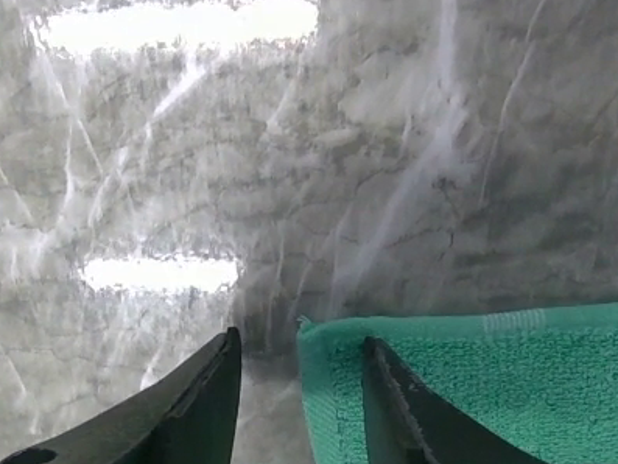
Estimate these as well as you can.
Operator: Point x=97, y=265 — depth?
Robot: Approximately 151 mm.
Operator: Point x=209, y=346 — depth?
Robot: Approximately 133 mm.
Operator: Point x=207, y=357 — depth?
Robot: Approximately 125 mm.
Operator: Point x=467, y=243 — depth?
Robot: Approximately 140 mm.
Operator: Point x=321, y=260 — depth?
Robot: Approximately 145 mm.
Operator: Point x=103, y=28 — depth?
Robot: Approximately 134 mm.
